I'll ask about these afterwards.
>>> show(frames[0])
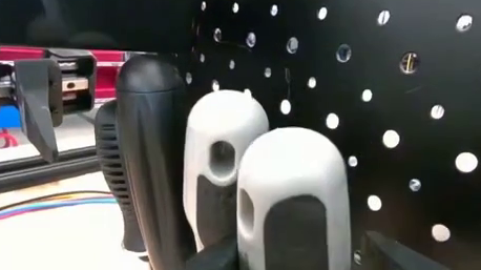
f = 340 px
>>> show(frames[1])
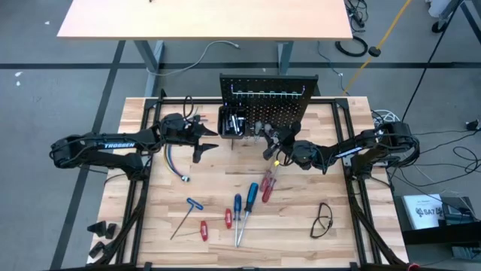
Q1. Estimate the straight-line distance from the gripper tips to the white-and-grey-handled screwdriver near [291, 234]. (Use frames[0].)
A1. Approximately 2.7 cm.

